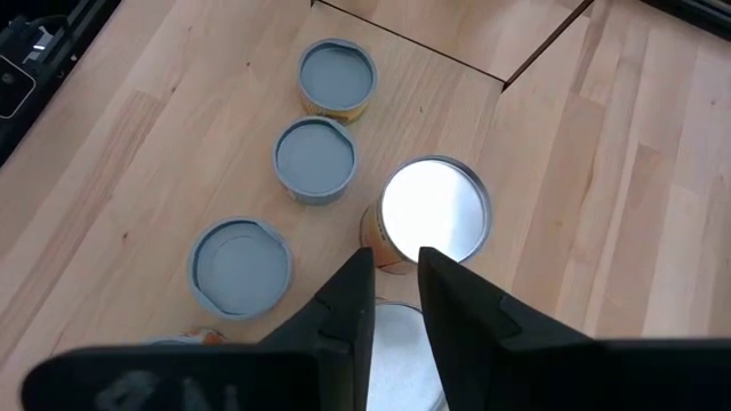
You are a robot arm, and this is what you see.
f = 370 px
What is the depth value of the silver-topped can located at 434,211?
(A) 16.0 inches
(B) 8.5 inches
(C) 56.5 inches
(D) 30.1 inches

(B)

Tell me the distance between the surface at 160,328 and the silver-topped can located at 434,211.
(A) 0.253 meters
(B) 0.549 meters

(A)

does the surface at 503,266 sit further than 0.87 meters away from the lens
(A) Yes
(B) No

(B)

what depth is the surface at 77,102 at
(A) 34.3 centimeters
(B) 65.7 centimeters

(A)

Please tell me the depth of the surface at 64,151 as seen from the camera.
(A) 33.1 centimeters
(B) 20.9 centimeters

(A)

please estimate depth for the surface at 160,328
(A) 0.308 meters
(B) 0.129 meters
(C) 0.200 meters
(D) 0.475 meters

(A)

